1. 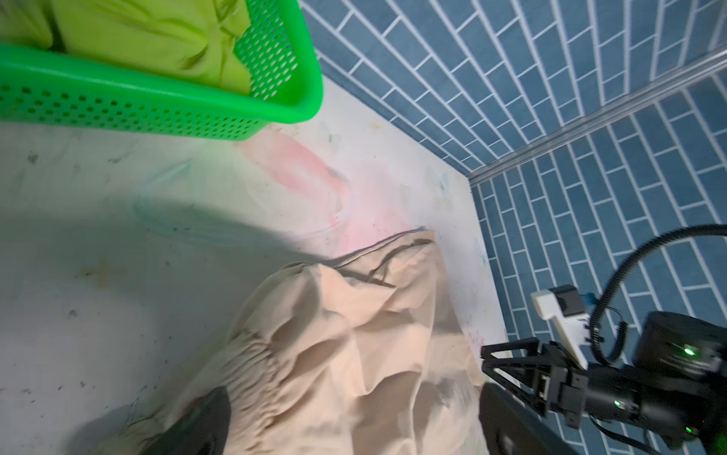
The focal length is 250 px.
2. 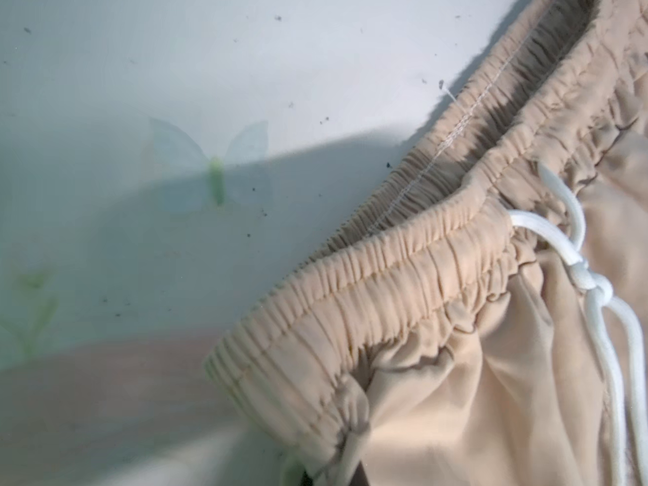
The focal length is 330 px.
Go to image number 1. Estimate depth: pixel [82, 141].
approximately 19.5cm
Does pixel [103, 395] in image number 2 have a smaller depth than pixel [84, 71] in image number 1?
yes
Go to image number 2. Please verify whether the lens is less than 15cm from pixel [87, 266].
yes
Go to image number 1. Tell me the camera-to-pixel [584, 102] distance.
approximately 63.2cm
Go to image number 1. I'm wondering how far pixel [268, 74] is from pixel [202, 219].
approximately 16.8cm
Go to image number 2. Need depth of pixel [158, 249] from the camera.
approximately 11.2cm
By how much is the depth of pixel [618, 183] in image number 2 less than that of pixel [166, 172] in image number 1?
7.0cm
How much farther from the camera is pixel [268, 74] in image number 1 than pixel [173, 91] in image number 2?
16.5cm
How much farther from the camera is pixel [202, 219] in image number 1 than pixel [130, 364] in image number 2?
13.5cm
